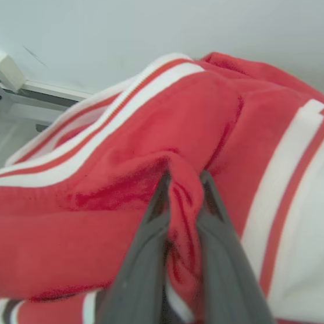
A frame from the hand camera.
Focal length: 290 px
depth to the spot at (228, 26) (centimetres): 40.3
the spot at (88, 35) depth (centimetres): 54.0
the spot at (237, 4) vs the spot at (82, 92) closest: spot at (237, 4)
